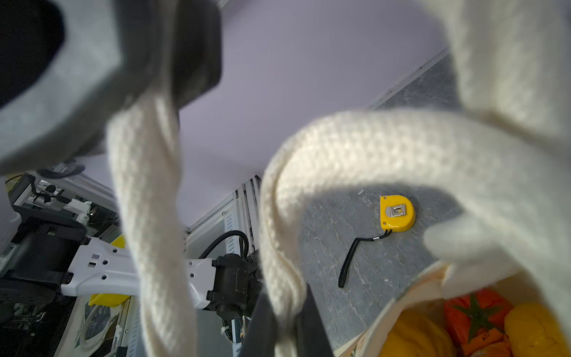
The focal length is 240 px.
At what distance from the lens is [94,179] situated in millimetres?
614

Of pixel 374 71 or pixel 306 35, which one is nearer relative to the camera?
pixel 306 35

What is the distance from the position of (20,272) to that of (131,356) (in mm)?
510

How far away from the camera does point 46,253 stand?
321mm

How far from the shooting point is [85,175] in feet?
1.970

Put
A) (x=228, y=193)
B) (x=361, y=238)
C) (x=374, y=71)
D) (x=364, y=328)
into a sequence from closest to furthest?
(x=364, y=328), (x=361, y=238), (x=374, y=71), (x=228, y=193)

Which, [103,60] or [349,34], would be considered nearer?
[103,60]

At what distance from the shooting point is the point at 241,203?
2.356 ft

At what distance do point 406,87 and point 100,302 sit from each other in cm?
105.2

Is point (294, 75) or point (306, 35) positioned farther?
point (294, 75)

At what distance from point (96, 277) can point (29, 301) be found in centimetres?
6.5

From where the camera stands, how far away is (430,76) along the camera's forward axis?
1.780 ft

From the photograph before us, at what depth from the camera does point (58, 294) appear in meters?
0.325

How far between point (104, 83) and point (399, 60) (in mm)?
693

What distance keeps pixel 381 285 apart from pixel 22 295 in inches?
18.93

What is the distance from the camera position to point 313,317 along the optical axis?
77 mm

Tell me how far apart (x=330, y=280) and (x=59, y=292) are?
0.402 meters

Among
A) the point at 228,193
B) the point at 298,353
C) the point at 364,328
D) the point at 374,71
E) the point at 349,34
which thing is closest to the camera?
the point at 298,353

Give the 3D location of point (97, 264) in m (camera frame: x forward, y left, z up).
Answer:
(0.343, 0.259, -0.109)

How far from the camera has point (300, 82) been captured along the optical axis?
0.571m

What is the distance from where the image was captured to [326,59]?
0.549 metres

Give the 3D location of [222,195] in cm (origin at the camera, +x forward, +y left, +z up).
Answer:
(75.4, 19.3, -4.4)

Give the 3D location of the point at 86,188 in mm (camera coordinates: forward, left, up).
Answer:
(597, 488, -21)
